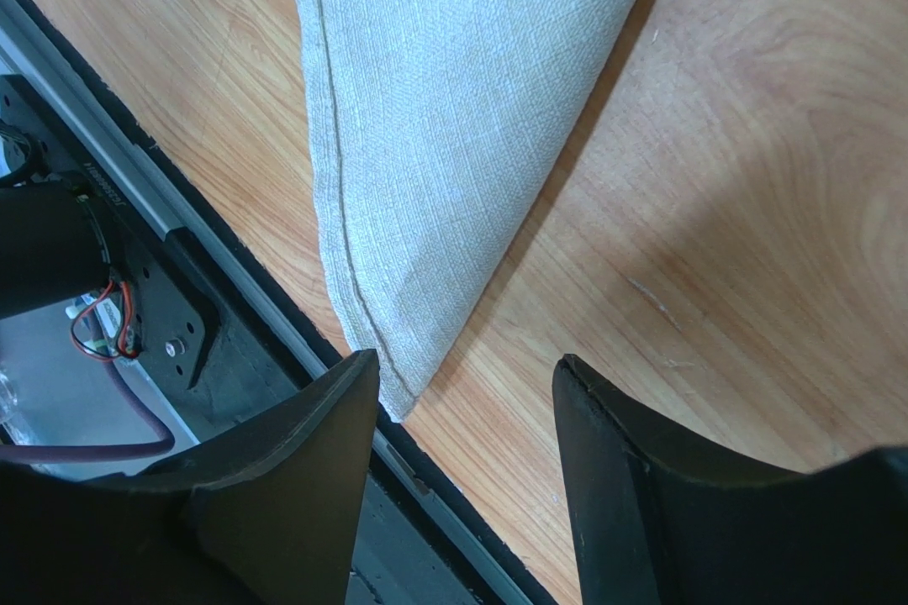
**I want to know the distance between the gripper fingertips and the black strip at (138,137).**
22.4 centimeters

